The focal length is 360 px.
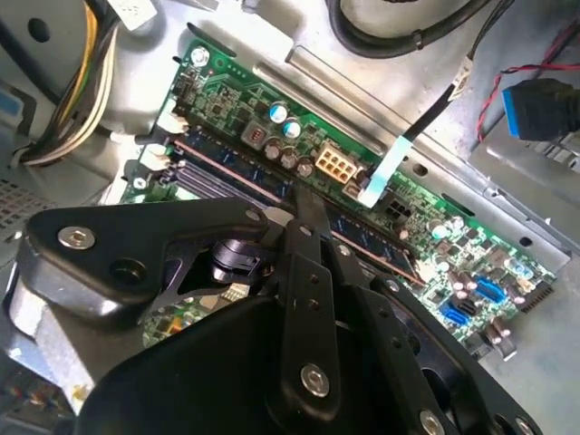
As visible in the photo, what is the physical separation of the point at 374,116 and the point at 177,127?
99mm

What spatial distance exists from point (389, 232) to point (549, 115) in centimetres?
9.1

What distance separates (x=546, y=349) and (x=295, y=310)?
7.98 inches

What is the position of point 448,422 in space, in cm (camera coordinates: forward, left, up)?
(6.5, -2.9, -3.8)

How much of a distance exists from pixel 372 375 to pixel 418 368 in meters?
0.01

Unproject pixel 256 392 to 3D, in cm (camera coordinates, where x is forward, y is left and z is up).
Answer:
(6.4, 0.6, -3.1)

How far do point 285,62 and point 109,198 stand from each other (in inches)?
4.69

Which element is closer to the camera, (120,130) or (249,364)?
(249,364)

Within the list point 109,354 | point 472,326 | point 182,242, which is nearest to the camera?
point 109,354

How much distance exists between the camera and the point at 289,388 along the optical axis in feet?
0.19

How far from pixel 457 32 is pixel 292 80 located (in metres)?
0.08

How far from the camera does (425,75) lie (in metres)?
0.18

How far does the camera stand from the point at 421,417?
0.209ft

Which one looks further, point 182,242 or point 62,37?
point 62,37

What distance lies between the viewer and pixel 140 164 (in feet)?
0.55

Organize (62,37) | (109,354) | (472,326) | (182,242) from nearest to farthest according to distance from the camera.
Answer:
1. (109,354)
2. (182,242)
3. (62,37)
4. (472,326)

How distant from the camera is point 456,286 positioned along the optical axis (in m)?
0.21

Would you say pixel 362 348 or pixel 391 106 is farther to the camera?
pixel 391 106

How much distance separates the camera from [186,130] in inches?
6.39

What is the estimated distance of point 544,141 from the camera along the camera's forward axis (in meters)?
0.15

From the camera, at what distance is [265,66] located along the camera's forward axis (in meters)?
0.17

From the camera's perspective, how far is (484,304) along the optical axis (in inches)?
8.88

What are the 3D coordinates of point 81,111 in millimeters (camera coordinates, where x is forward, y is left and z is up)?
(173, 101, 51)
